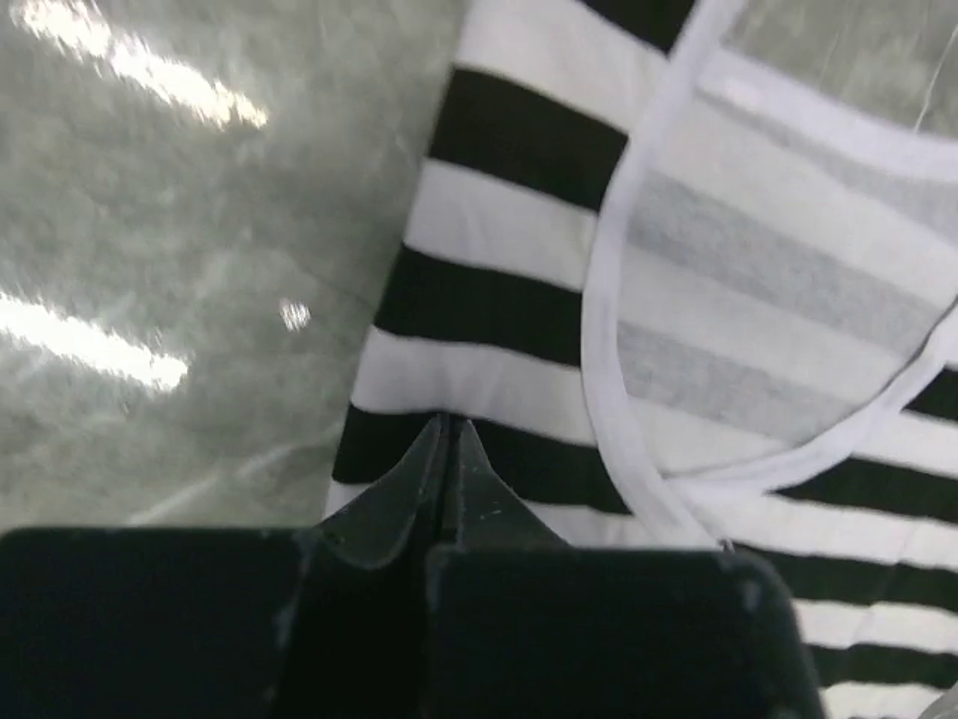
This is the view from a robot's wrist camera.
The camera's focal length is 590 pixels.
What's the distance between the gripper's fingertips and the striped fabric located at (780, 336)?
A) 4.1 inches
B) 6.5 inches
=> A) 4.1 inches
